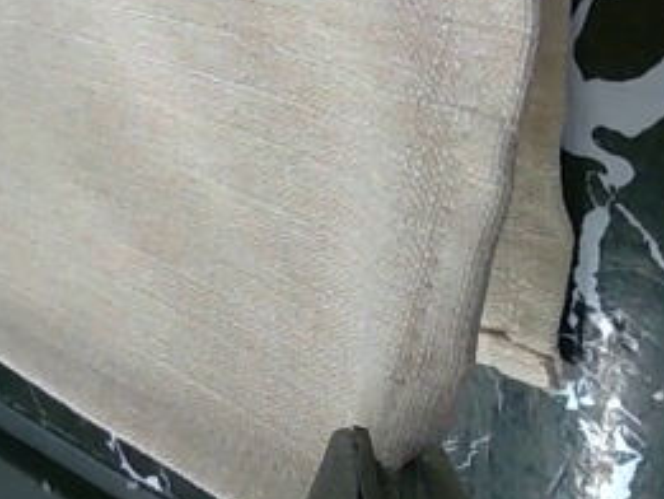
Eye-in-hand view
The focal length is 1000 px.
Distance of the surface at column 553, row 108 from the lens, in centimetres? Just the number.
15

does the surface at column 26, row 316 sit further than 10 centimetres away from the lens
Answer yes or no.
yes

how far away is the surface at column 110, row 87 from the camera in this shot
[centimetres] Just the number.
21

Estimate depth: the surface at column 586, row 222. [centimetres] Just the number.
16

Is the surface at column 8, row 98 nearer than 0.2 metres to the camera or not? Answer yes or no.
no

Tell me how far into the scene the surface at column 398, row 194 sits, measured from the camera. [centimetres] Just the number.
17

